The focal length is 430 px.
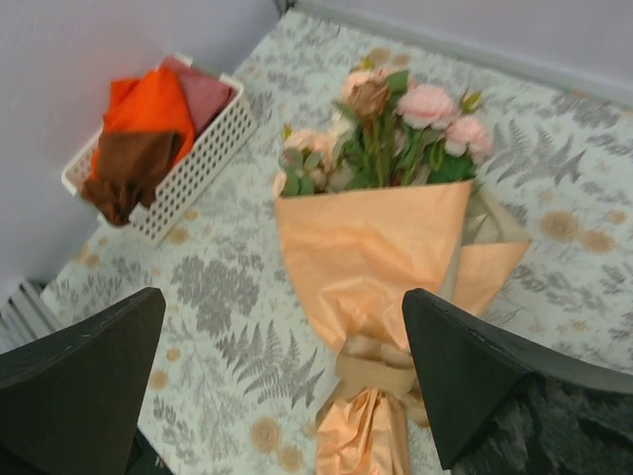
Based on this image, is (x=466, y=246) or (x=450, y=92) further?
(x=450, y=92)

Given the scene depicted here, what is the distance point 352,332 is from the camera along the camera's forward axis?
471 mm

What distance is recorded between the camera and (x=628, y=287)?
0.474 meters

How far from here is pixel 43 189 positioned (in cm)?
67.5

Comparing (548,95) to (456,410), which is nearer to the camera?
(456,410)

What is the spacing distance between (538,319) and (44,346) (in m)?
0.502

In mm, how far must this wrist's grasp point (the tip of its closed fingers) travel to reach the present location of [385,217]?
343

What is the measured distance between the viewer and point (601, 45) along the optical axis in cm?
54.3

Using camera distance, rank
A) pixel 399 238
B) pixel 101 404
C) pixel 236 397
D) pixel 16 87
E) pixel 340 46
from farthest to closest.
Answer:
pixel 340 46, pixel 16 87, pixel 236 397, pixel 399 238, pixel 101 404

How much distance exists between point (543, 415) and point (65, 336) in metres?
0.095

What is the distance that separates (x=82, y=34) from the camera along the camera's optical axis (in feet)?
2.009

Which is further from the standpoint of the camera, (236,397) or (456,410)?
(236,397)

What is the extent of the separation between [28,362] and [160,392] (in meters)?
0.547

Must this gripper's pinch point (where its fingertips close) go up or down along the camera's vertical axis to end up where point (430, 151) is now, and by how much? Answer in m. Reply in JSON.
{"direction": "up", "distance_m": 0.129}

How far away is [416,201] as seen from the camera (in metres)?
0.463

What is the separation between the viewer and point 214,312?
1.948 ft

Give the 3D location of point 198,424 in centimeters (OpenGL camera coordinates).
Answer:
(-15.2, -23.9, -53.3)

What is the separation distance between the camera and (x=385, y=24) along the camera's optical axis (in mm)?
725

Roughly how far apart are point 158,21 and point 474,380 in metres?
0.775

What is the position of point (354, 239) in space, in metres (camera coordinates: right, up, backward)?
(0.044, -0.003, -0.509)

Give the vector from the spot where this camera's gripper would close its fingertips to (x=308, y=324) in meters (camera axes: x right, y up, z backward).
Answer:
(0.000, -0.091, -0.400)

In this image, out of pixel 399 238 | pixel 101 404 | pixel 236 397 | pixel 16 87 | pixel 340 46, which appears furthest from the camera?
pixel 340 46

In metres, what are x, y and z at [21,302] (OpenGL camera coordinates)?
(-0.513, -0.113, -0.701)

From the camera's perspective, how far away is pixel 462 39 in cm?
66.2

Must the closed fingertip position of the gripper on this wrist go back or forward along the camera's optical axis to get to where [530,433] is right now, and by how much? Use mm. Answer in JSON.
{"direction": "back", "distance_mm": 74}

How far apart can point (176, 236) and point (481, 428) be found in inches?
24.90

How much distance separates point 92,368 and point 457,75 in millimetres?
671
